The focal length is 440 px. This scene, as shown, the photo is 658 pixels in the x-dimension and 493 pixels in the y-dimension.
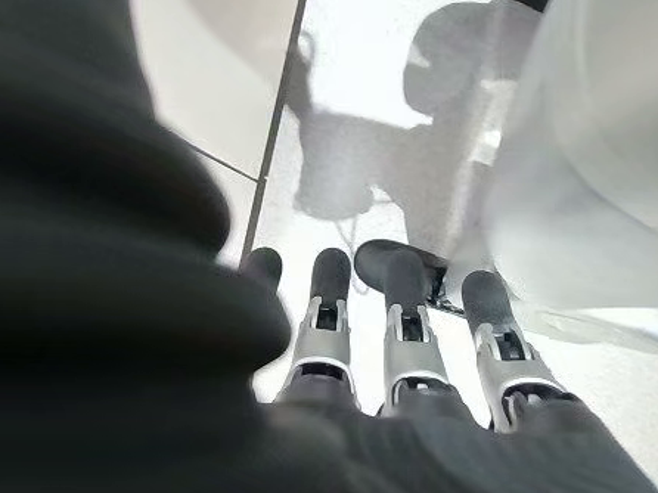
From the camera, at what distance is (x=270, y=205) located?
1.608 ft

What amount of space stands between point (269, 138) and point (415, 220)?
0.184 metres

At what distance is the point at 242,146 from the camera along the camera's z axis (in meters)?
0.411

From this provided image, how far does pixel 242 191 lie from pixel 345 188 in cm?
12.2

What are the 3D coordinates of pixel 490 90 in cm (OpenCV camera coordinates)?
(18.0, -17.3, 49.4)

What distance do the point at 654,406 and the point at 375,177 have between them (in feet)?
1.288

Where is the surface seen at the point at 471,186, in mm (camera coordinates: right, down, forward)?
(159, -66, 490)

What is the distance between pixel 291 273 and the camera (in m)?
0.491

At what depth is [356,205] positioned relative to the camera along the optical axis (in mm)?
489

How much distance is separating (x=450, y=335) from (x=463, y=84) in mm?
282

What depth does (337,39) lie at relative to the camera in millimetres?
497

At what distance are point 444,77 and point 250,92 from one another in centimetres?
22.7

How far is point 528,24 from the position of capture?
1.625 feet

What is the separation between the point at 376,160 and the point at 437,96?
0.321ft

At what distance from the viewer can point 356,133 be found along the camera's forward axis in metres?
0.493

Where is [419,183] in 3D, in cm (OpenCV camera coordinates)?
(10.2, -6.9, 49.0)

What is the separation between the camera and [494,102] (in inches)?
19.43

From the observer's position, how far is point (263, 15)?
39.8 cm
